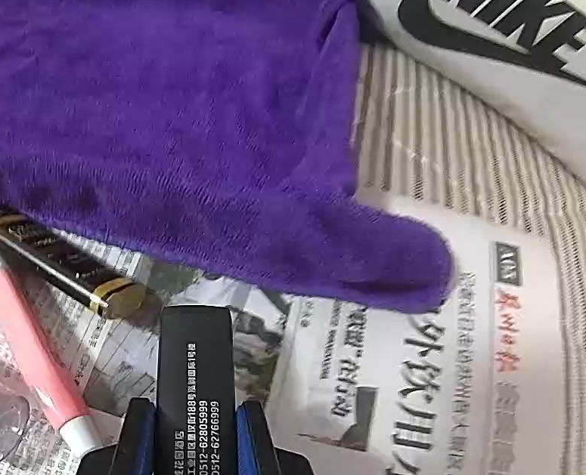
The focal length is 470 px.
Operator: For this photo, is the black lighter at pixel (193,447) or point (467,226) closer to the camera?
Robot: The black lighter at pixel (193,447).
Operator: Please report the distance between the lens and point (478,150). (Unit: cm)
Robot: Roughly 25.0 cm.
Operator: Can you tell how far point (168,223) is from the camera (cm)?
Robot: Roughly 15.6 cm.
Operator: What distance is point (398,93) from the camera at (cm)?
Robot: Roughly 27.0 cm.
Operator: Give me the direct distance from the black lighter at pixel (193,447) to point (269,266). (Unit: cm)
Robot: Roughly 7.4 cm.
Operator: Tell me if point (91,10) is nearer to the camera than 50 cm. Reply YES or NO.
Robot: YES.
